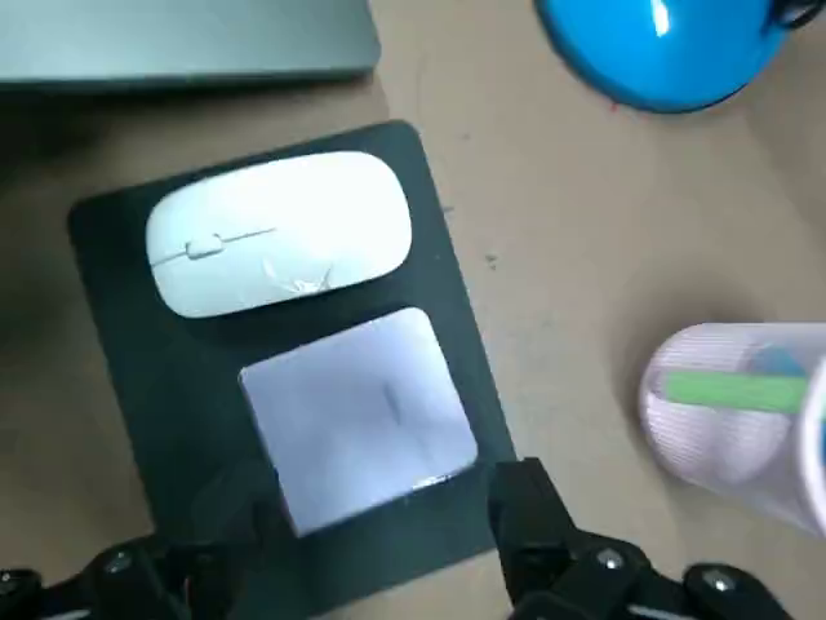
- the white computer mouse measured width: 5.7 cm
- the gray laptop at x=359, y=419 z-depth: 21.8 cm
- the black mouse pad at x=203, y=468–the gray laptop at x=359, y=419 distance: 7.4 cm
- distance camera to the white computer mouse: 20.3 cm
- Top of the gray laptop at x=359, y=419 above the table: 1.5 cm
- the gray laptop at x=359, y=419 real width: 8.5 cm
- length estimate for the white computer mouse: 11.1 cm
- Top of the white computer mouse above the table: 2.7 cm
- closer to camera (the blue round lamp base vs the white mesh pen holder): the white mesh pen holder
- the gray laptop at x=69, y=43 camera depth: 16.4 cm
